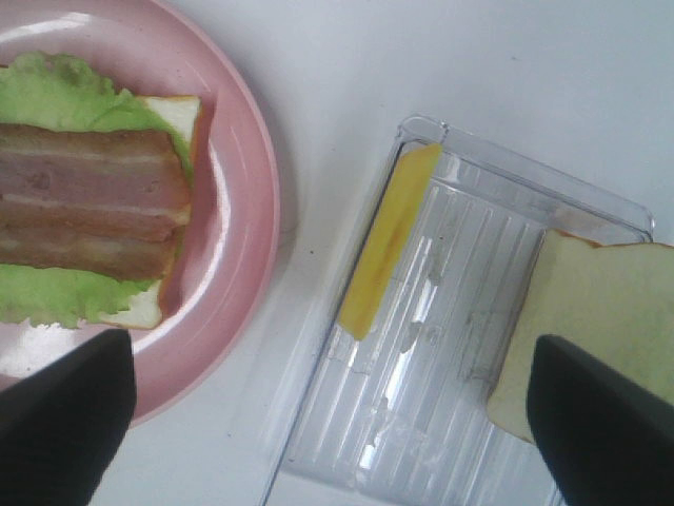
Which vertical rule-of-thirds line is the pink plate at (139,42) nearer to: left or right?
left
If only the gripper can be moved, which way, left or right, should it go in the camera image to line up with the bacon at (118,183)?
left
